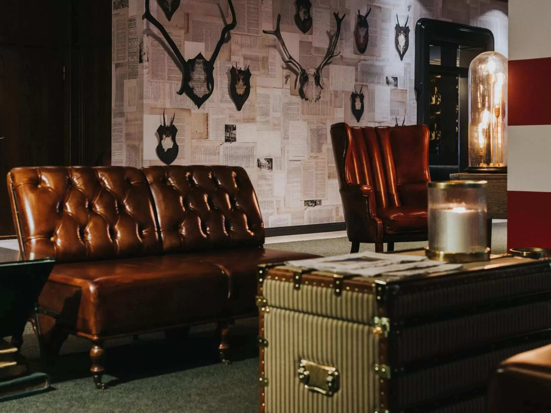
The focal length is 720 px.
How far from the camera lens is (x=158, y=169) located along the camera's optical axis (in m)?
3.55

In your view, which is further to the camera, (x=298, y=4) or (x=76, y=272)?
(x=298, y=4)

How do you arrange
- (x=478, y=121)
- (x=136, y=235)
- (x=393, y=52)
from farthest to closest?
(x=393, y=52), (x=478, y=121), (x=136, y=235)

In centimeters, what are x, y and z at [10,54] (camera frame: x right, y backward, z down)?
(-260, -701, -150)

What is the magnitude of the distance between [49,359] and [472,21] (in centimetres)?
865

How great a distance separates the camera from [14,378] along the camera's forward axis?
8.52 ft

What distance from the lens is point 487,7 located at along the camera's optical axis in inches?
405

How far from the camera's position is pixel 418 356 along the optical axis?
1.69m

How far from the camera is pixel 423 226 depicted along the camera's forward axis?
189 inches

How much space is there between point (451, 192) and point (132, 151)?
5062mm

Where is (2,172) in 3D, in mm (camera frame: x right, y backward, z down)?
(-2673, -6969, -331)

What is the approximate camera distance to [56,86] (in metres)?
7.32

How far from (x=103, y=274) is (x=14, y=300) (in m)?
0.34

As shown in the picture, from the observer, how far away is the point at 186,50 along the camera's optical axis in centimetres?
685

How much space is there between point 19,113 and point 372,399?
6.24 meters

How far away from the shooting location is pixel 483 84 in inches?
168

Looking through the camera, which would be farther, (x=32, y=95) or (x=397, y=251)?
(x=32, y=95)

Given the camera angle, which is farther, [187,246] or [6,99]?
[6,99]

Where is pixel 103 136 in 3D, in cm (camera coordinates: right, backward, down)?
(-171, -710, -70)

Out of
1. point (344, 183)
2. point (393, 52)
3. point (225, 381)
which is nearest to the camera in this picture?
point (225, 381)

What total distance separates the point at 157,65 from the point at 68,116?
53.0 inches

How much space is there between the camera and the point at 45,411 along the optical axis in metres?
2.35

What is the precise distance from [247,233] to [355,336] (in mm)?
2006
